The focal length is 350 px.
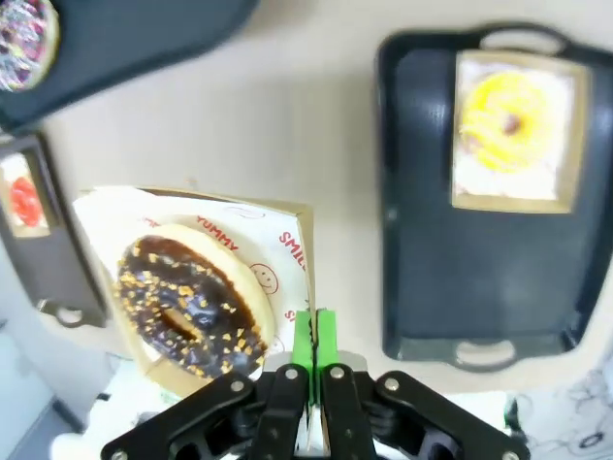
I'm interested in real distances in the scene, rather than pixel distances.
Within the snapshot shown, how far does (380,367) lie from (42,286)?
0.705m

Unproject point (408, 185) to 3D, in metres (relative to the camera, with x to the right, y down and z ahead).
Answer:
(0.105, -0.045, 0.349)

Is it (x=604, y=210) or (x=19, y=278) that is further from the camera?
(x=19, y=278)

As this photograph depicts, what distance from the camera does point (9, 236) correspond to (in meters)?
0.547

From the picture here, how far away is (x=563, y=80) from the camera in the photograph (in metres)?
0.242

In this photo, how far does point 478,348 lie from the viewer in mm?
417

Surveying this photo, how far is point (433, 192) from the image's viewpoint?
0.346m

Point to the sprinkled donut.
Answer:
(21, 32)

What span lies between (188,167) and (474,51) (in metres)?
0.331

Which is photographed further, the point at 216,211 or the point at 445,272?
the point at 445,272

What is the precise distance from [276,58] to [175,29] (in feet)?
0.408

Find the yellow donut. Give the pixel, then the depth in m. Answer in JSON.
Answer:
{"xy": [506, 113], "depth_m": 0.258}

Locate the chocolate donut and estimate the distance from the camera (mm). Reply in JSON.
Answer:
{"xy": [188, 307], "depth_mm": 141}

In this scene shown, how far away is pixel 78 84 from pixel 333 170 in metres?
0.364

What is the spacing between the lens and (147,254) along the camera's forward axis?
139 mm

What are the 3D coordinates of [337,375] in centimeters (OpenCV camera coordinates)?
(0.9, 4.4, 10.1)

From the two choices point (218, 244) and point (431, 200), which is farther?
point (431, 200)

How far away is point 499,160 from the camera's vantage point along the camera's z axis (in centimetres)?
27.9

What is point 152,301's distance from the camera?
5.88 inches

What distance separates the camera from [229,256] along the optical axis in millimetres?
130
